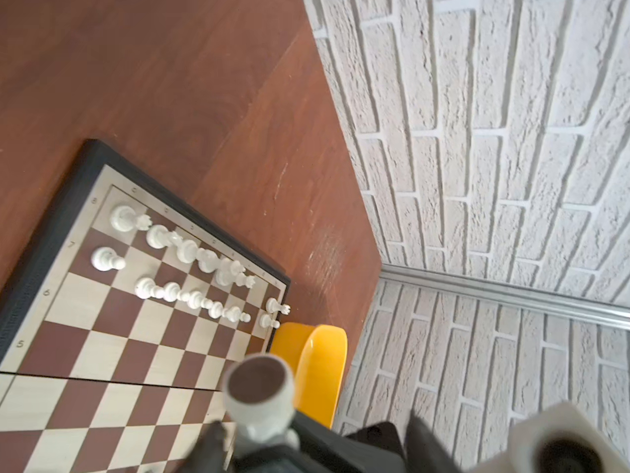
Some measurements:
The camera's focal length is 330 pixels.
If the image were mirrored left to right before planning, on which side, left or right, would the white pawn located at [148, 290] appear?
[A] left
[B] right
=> B
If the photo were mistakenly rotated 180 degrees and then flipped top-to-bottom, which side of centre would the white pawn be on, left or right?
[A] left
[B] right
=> B
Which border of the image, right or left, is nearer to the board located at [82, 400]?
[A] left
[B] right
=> A
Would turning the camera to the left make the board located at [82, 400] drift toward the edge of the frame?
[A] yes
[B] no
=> B
